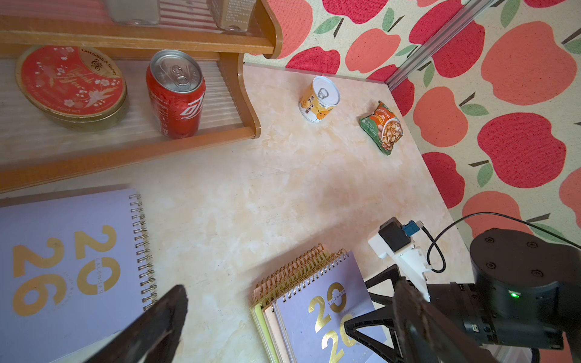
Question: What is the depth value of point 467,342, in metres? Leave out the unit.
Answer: 0.060

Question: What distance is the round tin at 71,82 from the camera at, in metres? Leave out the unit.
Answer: 0.247

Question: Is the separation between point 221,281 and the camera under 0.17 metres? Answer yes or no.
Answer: no

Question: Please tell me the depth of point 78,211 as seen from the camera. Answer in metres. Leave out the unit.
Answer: 0.233

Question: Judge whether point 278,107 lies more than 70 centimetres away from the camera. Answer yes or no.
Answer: no

